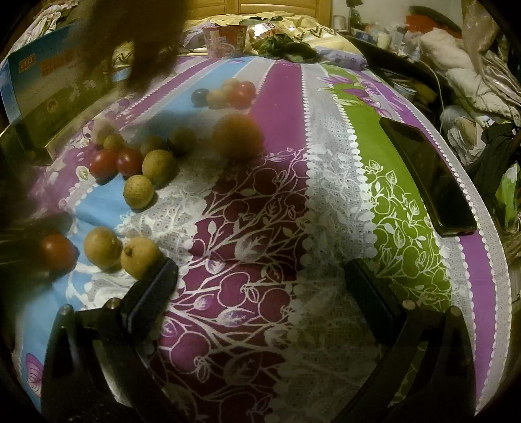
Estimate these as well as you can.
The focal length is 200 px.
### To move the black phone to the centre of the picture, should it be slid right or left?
Left.

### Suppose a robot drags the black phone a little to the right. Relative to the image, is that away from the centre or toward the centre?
Away from the centre.

